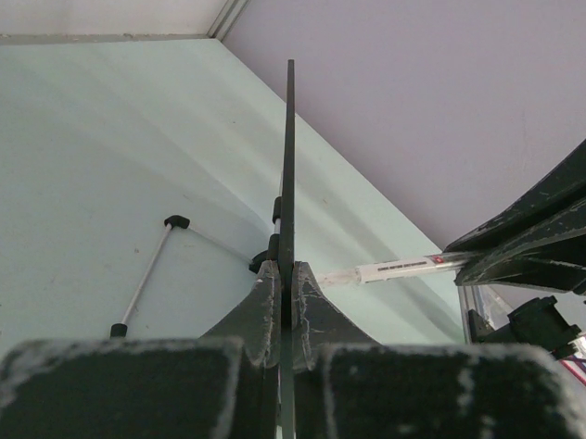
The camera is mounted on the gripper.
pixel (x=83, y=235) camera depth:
32.2 centimetres
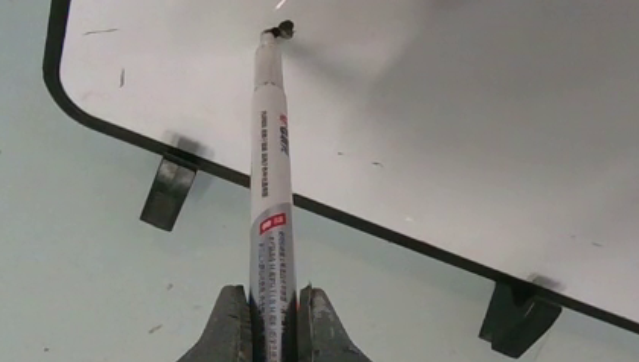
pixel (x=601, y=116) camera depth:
21.3 centimetres
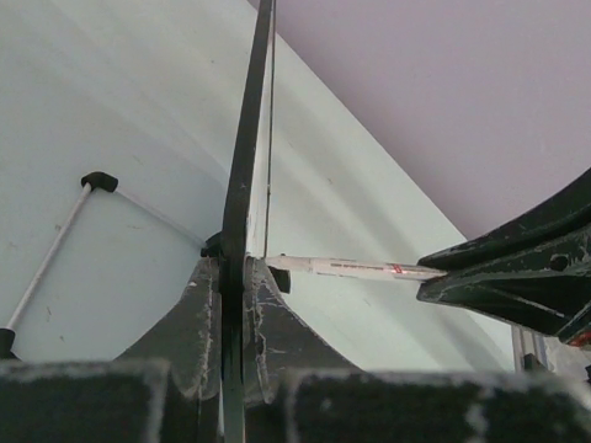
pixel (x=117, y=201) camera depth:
36.0 centimetres
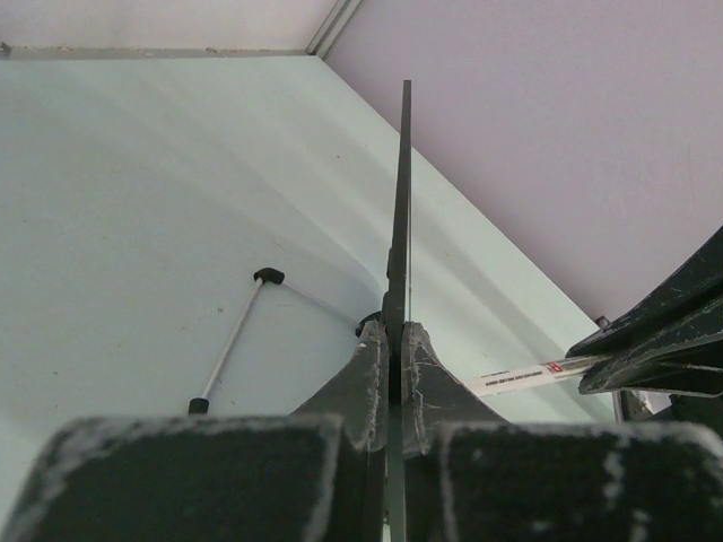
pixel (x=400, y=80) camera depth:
84.3 centimetres
